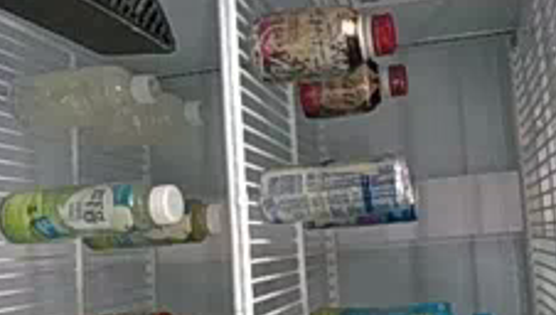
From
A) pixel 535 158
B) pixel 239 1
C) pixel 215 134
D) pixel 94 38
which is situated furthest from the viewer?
pixel 215 134

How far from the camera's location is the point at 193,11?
2.078 ft

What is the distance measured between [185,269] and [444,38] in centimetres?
50.7

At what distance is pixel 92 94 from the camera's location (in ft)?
1.997

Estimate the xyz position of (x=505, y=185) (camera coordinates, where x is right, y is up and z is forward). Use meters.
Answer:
(0.311, -0.037, 0.693)

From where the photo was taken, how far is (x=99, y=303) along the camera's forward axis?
75.3 centimetres

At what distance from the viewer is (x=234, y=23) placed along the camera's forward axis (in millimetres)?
478

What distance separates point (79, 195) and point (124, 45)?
0.428 m

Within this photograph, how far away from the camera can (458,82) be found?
2.451ft

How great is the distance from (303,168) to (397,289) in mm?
348

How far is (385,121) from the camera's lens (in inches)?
30.59

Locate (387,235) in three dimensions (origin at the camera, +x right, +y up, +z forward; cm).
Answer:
(15.6, -11.0, 74.3)

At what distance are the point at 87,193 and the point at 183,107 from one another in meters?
0.181

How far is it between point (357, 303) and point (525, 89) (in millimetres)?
377

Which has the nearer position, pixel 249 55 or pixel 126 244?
pixel 249 55

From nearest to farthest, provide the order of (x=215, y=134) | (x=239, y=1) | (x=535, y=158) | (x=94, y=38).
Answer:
(x=94, y=38) → (x=239, y=1) → (x=535, y=158) → (x=215, y=134)

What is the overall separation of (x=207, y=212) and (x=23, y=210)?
7.42 inches

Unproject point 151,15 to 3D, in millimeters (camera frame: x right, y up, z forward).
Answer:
(-35, 40, 162)

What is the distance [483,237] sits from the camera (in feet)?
2.319

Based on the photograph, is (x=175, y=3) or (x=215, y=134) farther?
(x=215, y=134)

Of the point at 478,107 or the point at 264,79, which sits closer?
the point at 264,79

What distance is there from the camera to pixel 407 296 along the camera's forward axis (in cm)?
73.9

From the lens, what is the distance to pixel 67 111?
62.5cm
